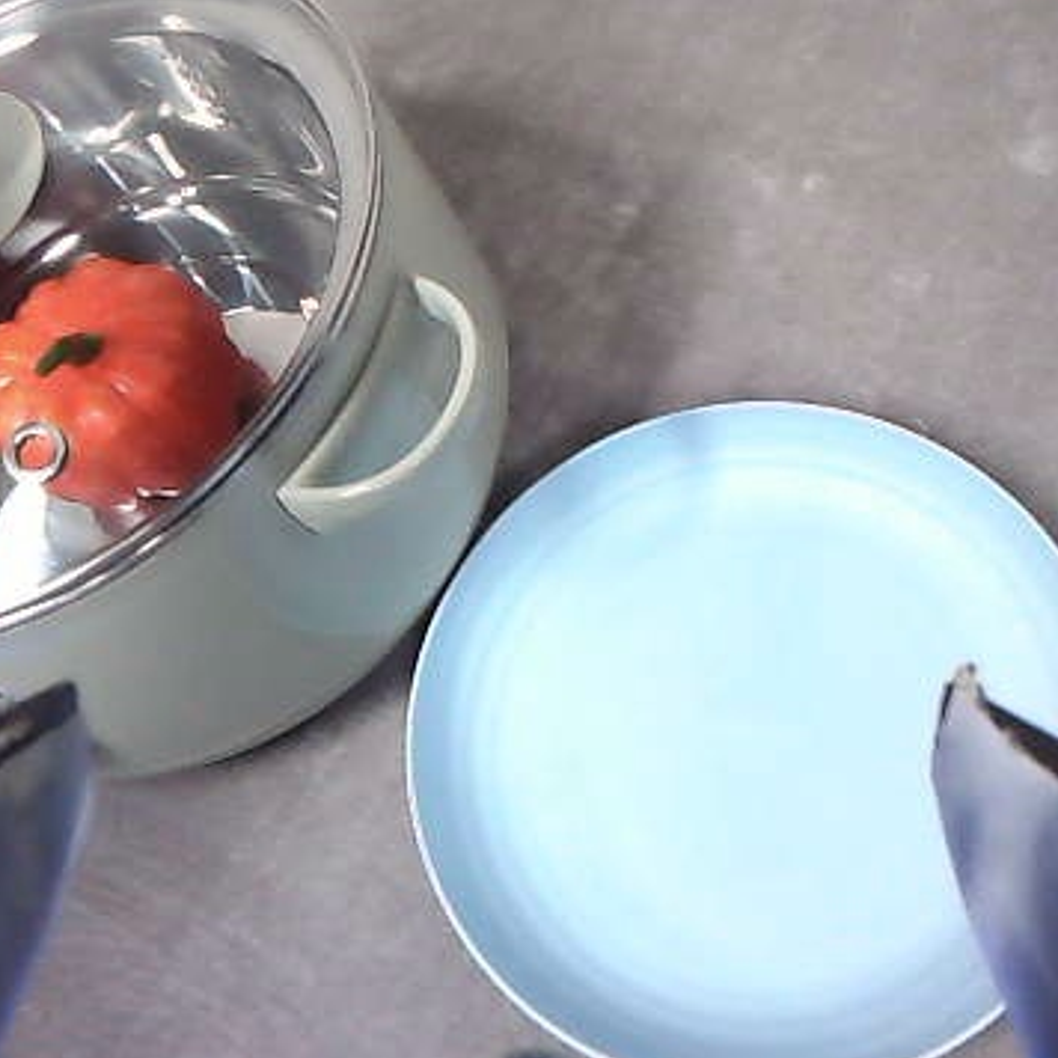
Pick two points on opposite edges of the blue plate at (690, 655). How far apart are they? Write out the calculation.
Actual size ≈ 19.7 cm
Opposite edges: (598, 1055), (903, 431)
Apparent size = √((903 - 598)² + (1055 - 431)²) = 695 px
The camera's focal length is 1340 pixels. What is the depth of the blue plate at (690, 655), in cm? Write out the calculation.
Distance from the camera = focal length × actual size / apparent size = 1340 × 19.7 / 695 = 38.0 cm
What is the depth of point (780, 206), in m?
0.48
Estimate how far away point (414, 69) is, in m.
0.57
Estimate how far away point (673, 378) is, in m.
0.46
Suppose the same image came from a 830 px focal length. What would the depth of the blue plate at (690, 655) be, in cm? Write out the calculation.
Distance from the camera = focal length × actual size / apparent size = 830 × 19.7 / 695 = 23.5 cm
